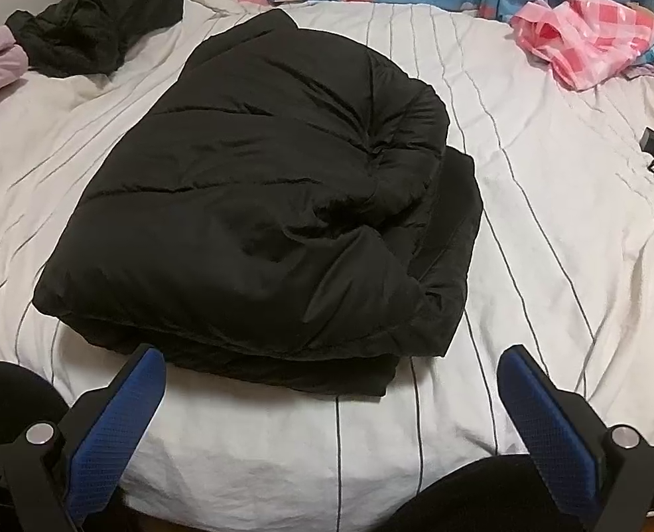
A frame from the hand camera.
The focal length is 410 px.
Q: Which of the two, the point at column 4, row 114 or the point at column 302, row 99, is further from the camera?
A: The point at column 4, row 114
Q: Which one is more distant from the lens: the point at column 422, row 468 or the point at column 30, row 326?
A: The point at column 30, row 326
Q: camera to the point at column 391, row 302 distance pls
A: 0.221 m
